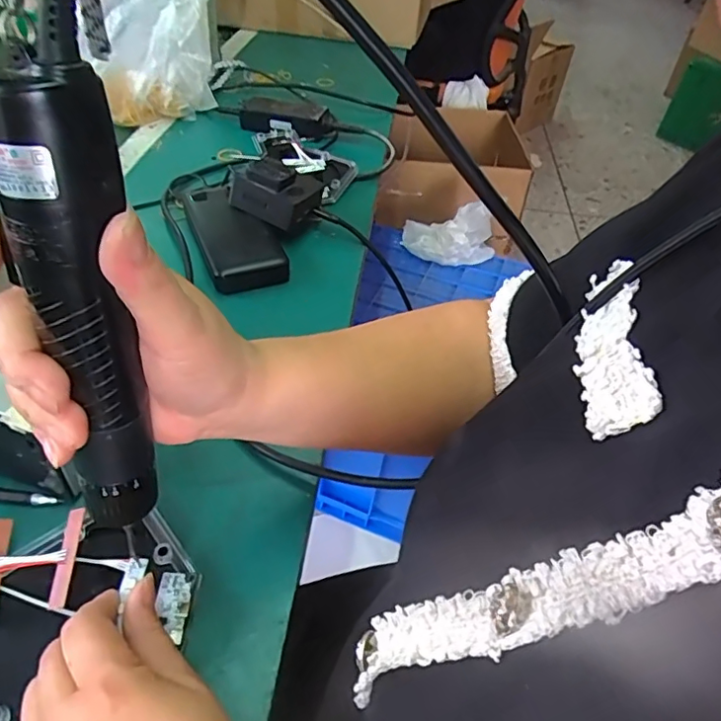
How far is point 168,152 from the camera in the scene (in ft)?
2.357

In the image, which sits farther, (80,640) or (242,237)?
(242,237)

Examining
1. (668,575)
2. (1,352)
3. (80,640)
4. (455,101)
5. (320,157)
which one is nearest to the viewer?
(668,575)

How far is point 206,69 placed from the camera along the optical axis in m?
0.809

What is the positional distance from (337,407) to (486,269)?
1023 mm

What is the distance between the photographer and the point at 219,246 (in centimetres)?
54.1

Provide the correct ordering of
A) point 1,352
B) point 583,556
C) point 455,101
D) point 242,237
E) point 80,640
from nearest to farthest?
point 583,556 → point 1,352 → point 80,640 → point 242,237 → point 455,101

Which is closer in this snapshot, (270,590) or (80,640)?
(80,640)

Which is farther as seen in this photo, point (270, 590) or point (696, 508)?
point (270, 590)

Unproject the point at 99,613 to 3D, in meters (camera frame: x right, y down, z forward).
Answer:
(-0.124, 0.120, 0.270)

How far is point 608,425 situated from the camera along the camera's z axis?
20.0 centimetres

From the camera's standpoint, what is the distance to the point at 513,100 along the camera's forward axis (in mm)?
1976

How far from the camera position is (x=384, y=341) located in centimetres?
32.1

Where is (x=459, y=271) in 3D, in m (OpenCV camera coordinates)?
(0.218, -0.200, 1.244)

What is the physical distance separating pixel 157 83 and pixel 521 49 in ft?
5.538

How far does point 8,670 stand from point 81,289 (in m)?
0.227

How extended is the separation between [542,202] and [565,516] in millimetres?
2247

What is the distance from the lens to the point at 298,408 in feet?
0.941

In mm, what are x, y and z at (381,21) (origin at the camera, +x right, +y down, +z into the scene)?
(42, -675, 1079)

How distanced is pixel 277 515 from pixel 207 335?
0.610 ft

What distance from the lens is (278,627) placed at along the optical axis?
331 millimetres

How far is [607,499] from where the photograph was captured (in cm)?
18.3

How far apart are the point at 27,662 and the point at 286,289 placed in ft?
1.127
